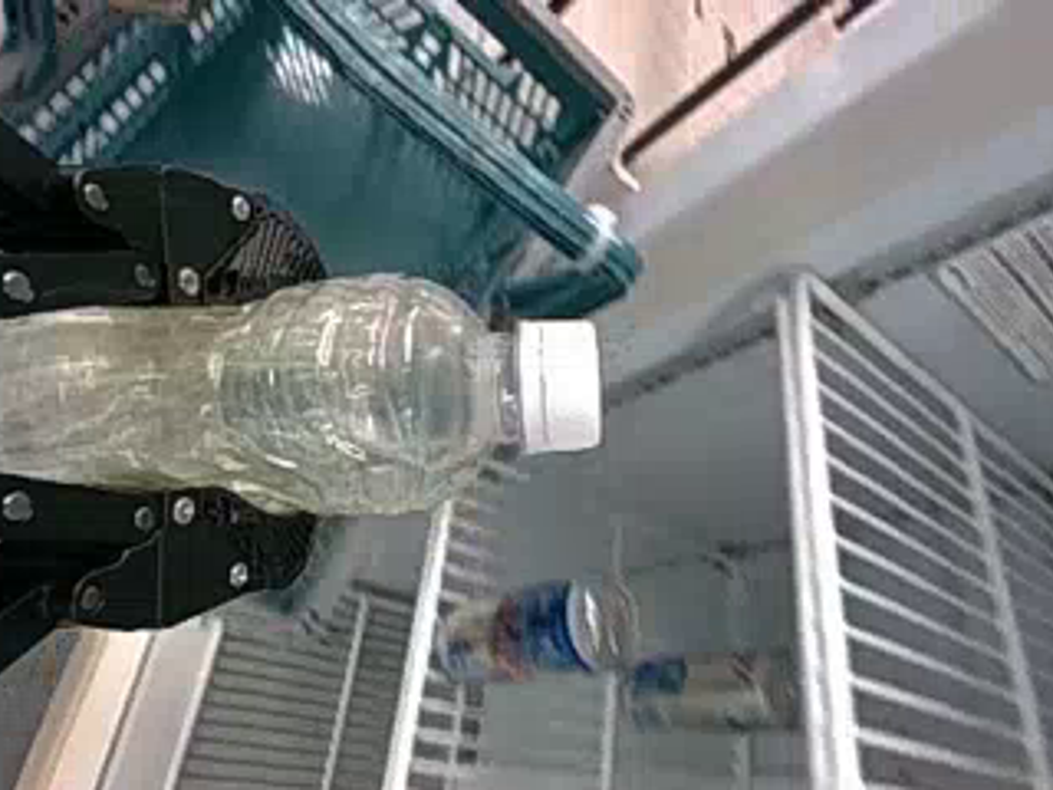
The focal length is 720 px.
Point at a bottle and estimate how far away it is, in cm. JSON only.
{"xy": [327, 399], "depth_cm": 14.0}
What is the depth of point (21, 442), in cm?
13.3
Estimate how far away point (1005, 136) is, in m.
0.264
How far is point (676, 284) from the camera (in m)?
0.356
